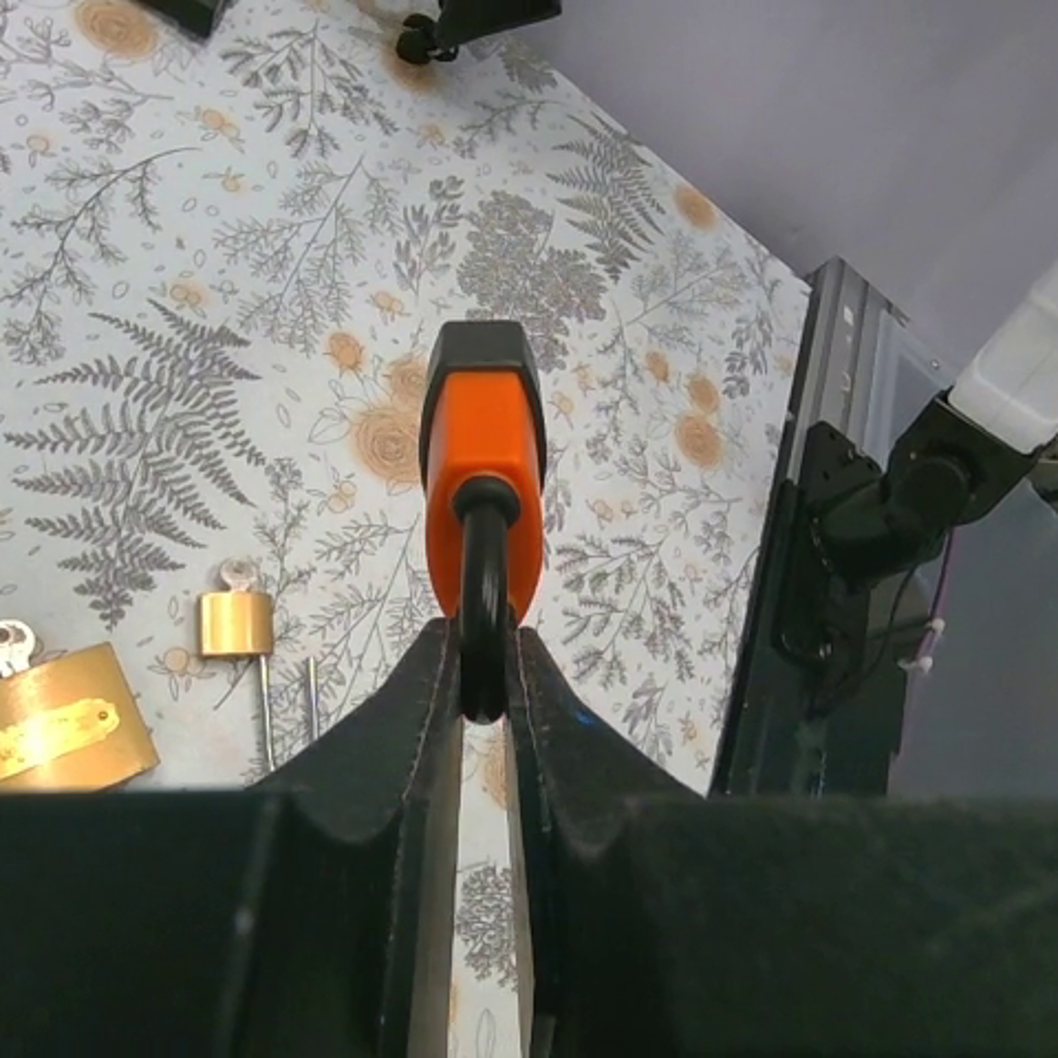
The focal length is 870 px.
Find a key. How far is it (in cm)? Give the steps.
Location: (3, 644)
Edges: (3, 620), (3, 675)
Apparent span = 675 - 620 = 55 px
True span ~ 2.0 cm
Depth = focal length * true span / apparent span = 870 * 2.0 / 55 = 31.6 cm
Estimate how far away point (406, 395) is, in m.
0.454
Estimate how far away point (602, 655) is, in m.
0.455
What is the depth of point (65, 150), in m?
0.405
